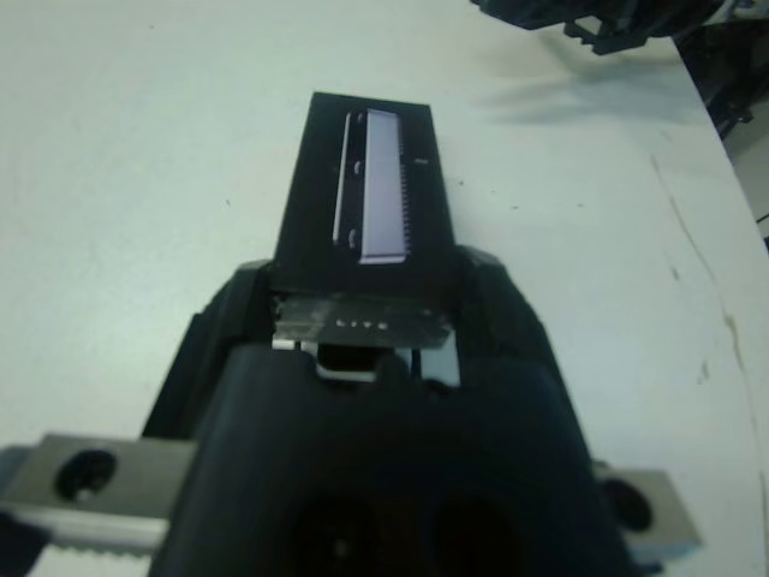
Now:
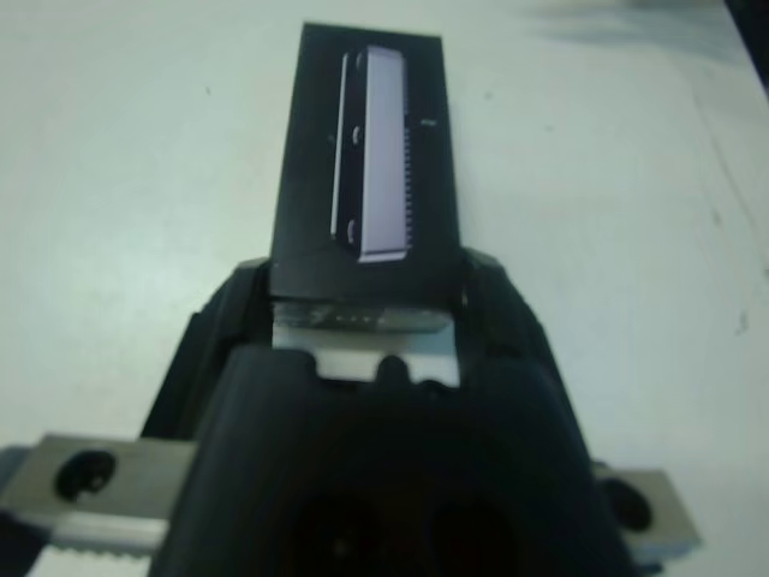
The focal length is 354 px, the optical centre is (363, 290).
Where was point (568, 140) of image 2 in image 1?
[531, 230]
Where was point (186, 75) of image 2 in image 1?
[216, 212]
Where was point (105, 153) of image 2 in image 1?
[156, 284]
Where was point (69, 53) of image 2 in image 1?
[122, 202]
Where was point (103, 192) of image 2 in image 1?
[157, 317]
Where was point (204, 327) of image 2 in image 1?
on the gripper
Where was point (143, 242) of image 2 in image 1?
hidden
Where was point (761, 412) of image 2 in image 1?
[733, 462]
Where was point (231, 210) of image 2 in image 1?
hidden
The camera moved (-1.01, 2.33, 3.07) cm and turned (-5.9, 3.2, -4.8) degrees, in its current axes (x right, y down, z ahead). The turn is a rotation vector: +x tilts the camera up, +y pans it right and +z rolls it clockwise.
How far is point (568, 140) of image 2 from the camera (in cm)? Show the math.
Same point in image 1: (531, 230)
Lens distortion: small
With the camera's turn undone = (531, 230) rotated by (5.9, -3.2, 4.8) degrees = (516, 207)
Shift in y = 207 - 140 = 67 px
Pixels from centre = 207 - 290 = -83 px
Depth = (focal length × move down - pixels from centre × move ahead) / shift = (354 × 2.33 - (-83) × 3.07) / 67 = (824.82 - (-254.81)) / 67 = 1079.63 / 67 = 16.1 cm
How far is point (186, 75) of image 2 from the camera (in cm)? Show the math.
Same point in image 1: (216, 212)
Lens distortion: small
With the camera's turn undone = (216, 212) rotated by (5.9, -3.2, 4.8) degrees = (196, 156)
Shift in y = 156 - 75 = 81 px
Pixels from centre = 156 - 290 = -134 px
Depth = (focal length × move down - pixels from centre × move ahead) / shift = (354 × 2.33 - (-134) × 3.07) / 81 = (824.82 - (-411.38)) / 81 = 1236.2 / 81 = 15.3 cm
